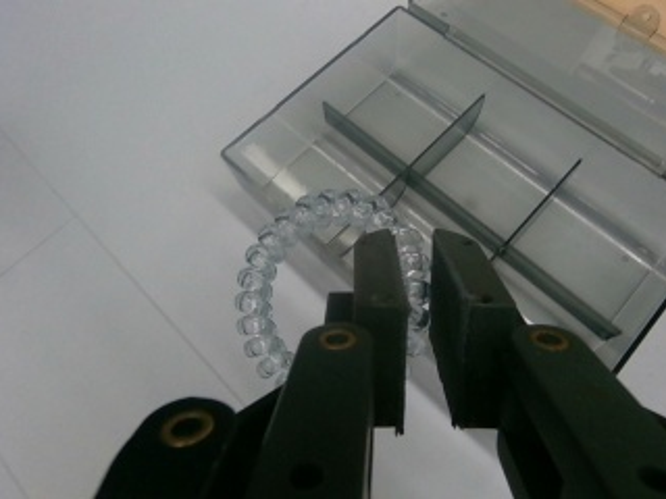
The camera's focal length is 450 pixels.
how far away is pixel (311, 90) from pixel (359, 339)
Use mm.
180 mm.

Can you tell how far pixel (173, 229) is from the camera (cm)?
24.8 cm.

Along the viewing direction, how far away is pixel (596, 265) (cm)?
21.1 cm.

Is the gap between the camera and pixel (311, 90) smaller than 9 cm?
Nope.

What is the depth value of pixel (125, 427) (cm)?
21.4 cm.

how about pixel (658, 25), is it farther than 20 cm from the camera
Yep.

